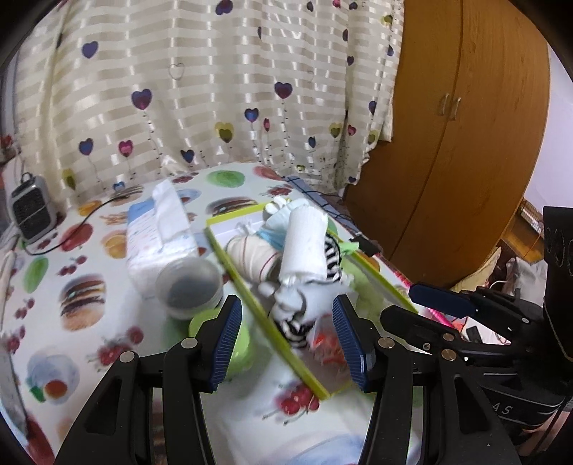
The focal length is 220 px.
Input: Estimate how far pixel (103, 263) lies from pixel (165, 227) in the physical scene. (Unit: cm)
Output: roughly 16 centimeters
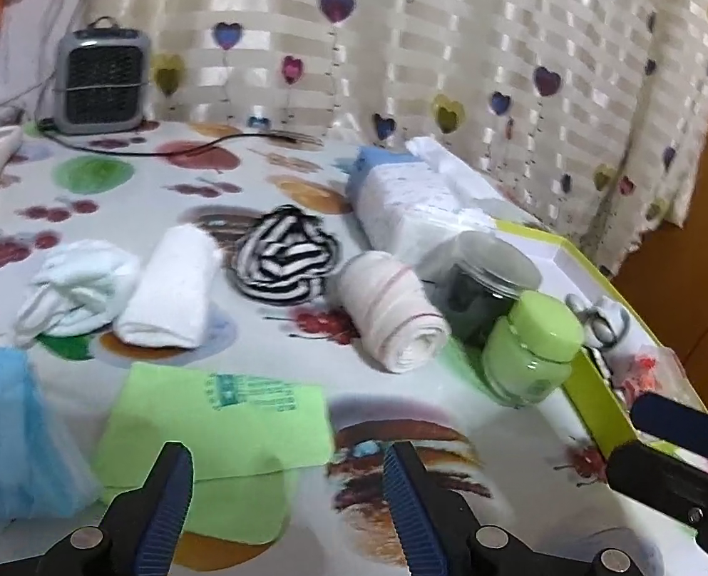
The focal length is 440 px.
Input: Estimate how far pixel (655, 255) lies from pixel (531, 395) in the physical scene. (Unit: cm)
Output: roughly 101 centimeters
